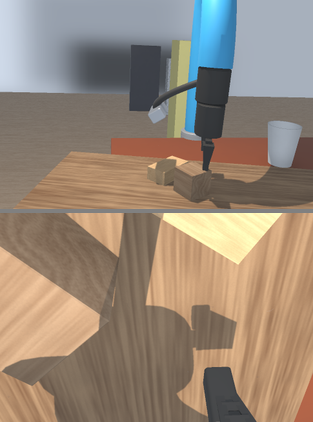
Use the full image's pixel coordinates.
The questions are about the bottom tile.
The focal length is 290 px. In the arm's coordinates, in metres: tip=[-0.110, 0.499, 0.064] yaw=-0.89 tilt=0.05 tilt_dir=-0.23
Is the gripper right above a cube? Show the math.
Cube: pixel (40, 287)
Where the gripper would land: (110, 290)
Offset right in the picture ≈ -0.015 m
Offset up in the picture ≈ 0.038 m
Picture right, in the arm's axes = (cos(yaw), sin(yaw)) = (cos(-0.89), sin(-0.89)) = (0.629, -0.777)
Picture up, in the arm's axes = (-sin(yaw), cos(yaw)) = (0.777, 0.629)
Move = offset right × picture right + offset up × picture up = -0.015 × (0.629, -0.777) + 0.038 × (0.777, 0.629) = (0.020, 0.036) m
Goal = tip + move = (-0.110, 0.499) + (0.020, 0.036) = (-0.090, 0.535) m
Length of the move = √(0.020² + 0.036²) = 0.041 m
Lined up (within 0.02 m)? 0.041 ≥ 0.02, so no
